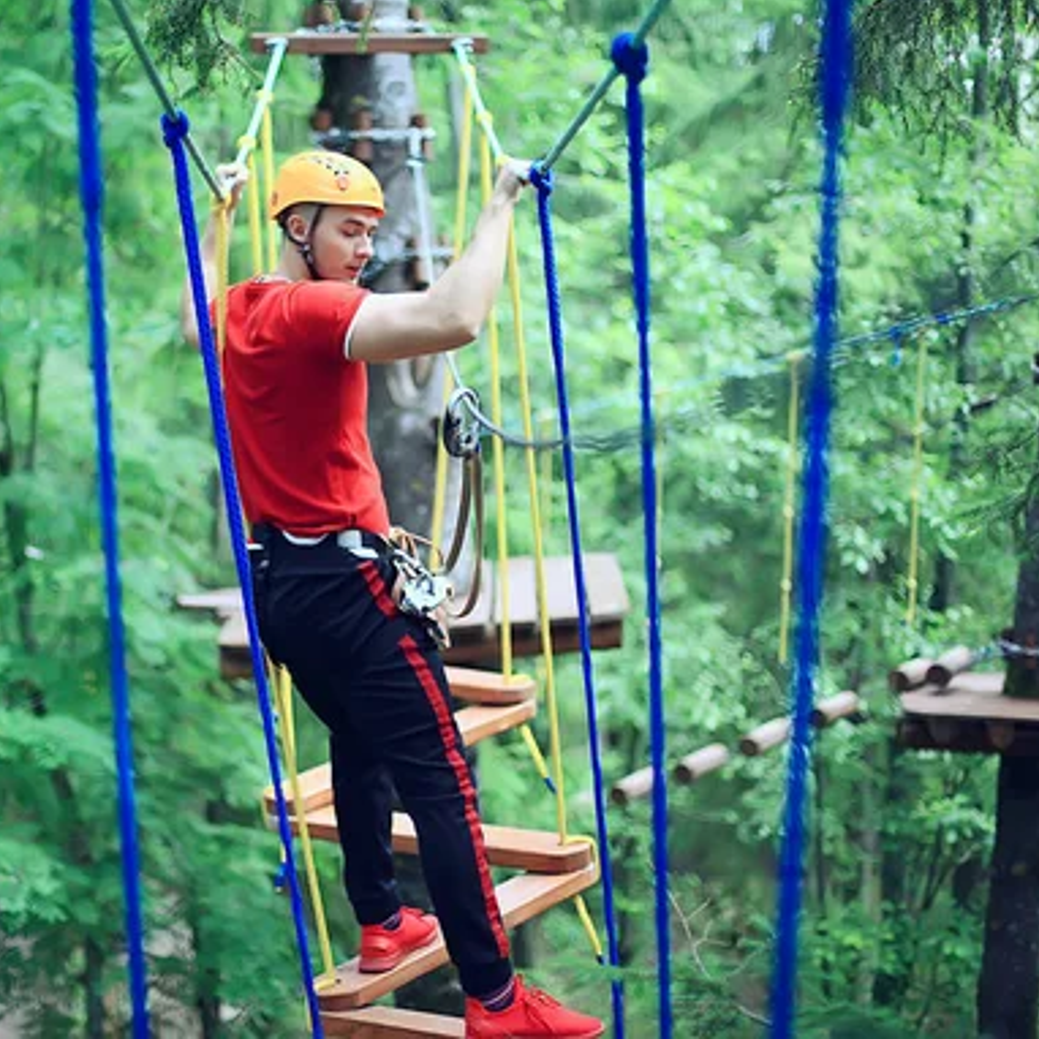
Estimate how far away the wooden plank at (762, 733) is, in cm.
630.9
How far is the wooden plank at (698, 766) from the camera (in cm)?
652.0
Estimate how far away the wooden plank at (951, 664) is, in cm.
575.4
